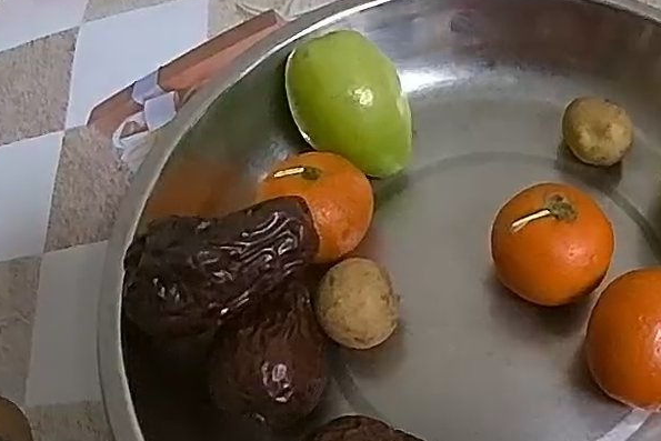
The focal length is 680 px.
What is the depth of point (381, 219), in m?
0.226
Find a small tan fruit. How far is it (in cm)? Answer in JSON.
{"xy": [356, 299], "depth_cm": 18.7}
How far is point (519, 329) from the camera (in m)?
0.204
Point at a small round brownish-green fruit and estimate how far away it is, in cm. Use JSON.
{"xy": [597, 128], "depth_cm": 21.3}
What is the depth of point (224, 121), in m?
0.222
